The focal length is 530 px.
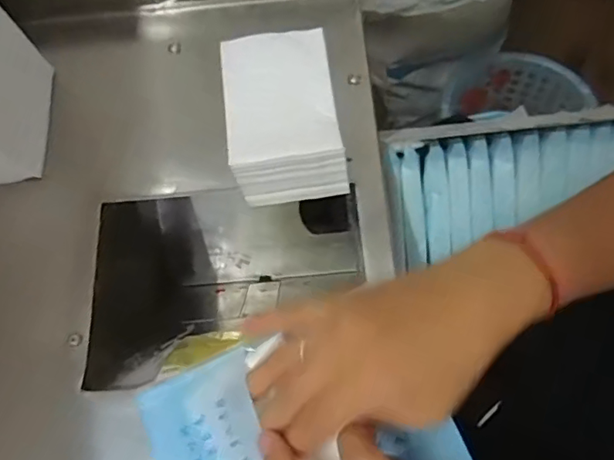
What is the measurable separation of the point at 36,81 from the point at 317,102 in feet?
0.68

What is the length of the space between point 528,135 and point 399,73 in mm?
566

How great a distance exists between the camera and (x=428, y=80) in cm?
95.7

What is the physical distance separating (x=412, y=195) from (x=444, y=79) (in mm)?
627

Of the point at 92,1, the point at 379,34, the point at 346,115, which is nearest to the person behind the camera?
the point at 346,115

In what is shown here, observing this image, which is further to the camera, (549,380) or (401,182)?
(549,380)

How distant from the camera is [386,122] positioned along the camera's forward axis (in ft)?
3.31

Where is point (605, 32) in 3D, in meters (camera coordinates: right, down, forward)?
(0.567, -0.374, 1.013)

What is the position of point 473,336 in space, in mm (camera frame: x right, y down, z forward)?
(77, 49, 246)

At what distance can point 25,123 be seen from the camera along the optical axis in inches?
14.69

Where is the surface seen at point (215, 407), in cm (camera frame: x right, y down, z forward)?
(-4.9, 9.7, 28.9)

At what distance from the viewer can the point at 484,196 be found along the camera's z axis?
409 millimetres

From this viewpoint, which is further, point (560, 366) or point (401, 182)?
point (560, 366)

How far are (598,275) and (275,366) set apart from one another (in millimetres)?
178

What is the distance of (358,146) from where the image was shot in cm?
37.5

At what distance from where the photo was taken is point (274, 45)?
1.144 ft

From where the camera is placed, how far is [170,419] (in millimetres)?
301

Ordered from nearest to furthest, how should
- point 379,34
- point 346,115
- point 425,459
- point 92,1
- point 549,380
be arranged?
point 425,459, point 346,115, point 92,1, point 549,380, point 379,34

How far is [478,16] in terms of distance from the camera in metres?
0.87

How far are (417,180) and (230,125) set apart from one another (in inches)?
6.26

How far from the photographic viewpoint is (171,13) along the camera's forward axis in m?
0.44

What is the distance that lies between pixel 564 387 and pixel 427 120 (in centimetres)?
64.3

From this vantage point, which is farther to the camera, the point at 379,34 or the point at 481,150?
the point at 379,34
